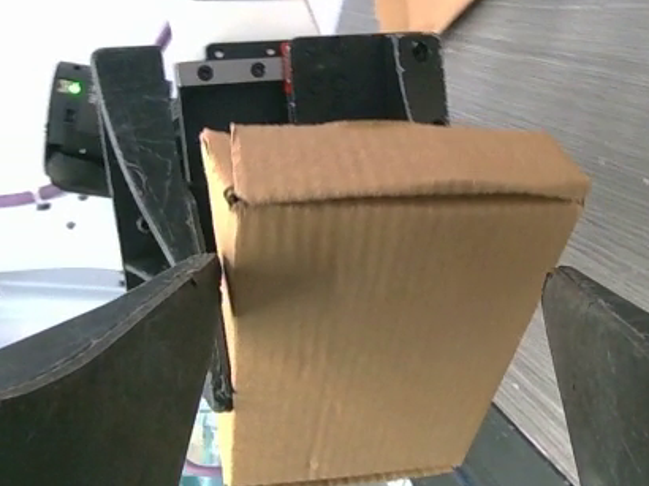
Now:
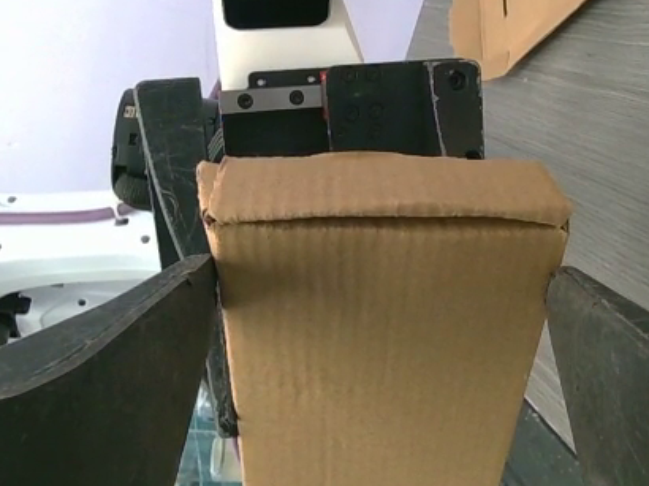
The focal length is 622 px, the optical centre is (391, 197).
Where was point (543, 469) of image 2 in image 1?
[479, 436]
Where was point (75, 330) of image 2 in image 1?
on the gripper
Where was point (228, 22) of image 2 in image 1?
moved
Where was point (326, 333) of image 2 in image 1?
moved
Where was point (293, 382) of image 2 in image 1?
moved
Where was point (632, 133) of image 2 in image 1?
[553, 97]
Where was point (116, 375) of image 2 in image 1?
on the gripper
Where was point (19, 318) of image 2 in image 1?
out of view
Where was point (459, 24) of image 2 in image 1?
out of view
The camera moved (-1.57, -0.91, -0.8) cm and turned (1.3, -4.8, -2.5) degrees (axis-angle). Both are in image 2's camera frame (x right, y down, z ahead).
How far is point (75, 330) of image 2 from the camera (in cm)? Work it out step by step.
In image 1: it moves with the camera, so can't triangulate
Depth by eye: about 9.6 cm
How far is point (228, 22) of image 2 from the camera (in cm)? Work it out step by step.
In image 1: it moved, so can't triangulate
Depth by eye: about 23.7 cm
